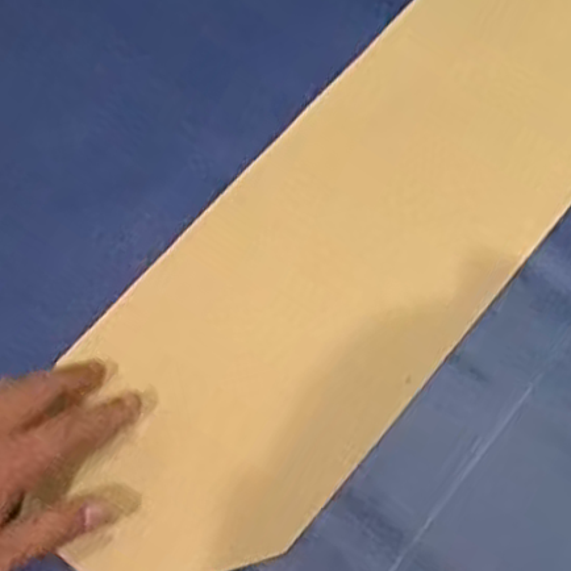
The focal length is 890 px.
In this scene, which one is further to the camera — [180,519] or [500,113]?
[500,113]

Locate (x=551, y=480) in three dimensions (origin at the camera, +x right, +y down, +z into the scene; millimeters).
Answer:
(156, 115, 513)

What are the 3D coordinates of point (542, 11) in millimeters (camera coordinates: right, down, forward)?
(187, -199, 654)

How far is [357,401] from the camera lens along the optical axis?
53.5cm

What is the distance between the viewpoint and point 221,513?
1.684 feet

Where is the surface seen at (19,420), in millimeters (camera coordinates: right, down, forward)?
(-140, 71, 473)

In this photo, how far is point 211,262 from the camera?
0.575 m

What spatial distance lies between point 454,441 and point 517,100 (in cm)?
25.0

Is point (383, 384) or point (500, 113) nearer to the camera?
point (383, 384)

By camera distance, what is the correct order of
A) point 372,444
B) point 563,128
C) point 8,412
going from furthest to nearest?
point 563,128 > point 372,444 > point 8,412

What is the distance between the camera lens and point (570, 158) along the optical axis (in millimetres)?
599

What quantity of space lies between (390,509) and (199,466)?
11.5 centimetres

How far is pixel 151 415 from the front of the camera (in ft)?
1.766

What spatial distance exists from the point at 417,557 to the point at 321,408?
0.339 feet

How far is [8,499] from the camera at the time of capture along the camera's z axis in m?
0.442

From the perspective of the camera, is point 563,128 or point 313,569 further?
point 563,128

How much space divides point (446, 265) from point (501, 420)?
0.350 feet

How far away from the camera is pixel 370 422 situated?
1.737 feet

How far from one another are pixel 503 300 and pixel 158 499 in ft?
0.801

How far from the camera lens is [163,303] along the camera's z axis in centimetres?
56.5

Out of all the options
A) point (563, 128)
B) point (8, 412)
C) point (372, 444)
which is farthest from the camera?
point (563, 128)

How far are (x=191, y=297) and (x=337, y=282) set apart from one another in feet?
0.305

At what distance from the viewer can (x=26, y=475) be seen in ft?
1.482
